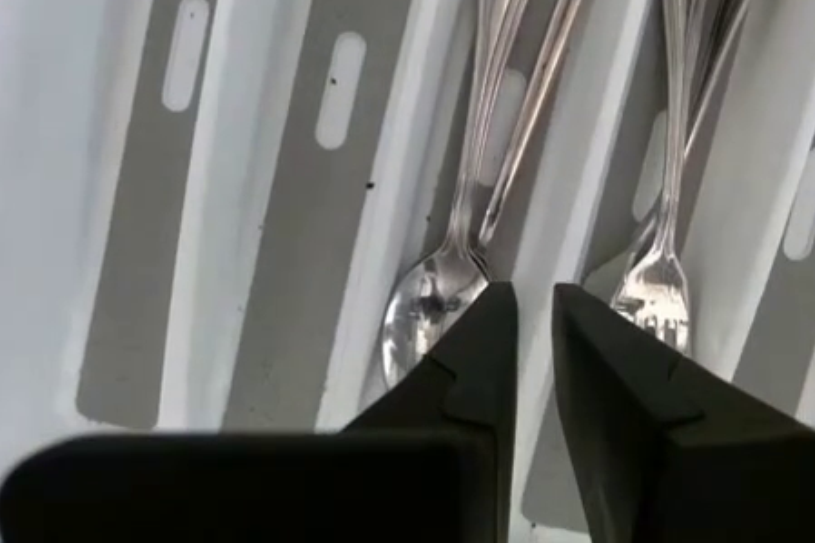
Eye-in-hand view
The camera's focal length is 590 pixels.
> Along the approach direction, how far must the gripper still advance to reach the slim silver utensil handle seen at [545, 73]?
118 mm
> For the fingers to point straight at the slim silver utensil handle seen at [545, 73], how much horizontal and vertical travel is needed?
right: 14 mm, up: 29 mm
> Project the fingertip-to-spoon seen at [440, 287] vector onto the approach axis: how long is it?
83 mm
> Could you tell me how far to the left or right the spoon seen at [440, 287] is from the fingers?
left: 23 mm
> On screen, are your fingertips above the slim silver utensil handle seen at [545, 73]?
no
